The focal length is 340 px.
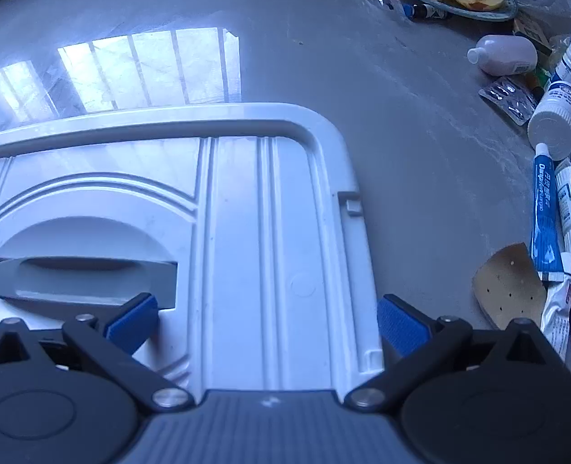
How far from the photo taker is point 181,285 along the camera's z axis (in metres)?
0.158

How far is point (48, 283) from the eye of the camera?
0.490ft

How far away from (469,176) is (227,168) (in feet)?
0.558

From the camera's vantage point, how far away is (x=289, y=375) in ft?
0.466

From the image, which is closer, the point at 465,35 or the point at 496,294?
the point at 496,294

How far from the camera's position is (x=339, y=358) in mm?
145

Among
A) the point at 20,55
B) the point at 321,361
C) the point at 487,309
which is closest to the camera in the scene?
the point at 321,361

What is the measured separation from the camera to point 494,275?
0.585 ft

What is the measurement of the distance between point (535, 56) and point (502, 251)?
26.4 cm

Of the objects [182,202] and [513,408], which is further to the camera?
[182,202]

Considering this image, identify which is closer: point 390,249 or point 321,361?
point 321,361

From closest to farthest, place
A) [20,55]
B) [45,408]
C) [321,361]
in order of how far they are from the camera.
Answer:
[45,408]
[321,361]
[20,55]

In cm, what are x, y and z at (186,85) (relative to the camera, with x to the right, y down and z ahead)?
(-7.7, -11.5, 24.0)

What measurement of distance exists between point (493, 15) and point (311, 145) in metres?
0.354

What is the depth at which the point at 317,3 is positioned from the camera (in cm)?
31.7

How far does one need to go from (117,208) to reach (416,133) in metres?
0.210

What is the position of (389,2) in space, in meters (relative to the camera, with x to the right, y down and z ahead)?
(0.121, -0.260, 0.306)

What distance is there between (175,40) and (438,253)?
0.947 feet

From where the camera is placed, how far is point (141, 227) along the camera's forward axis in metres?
0.169

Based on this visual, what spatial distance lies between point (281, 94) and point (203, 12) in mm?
166

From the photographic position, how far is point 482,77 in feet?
0.909

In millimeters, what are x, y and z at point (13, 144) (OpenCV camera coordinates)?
(-195, -61, 177)

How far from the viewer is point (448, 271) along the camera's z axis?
184 millimetres
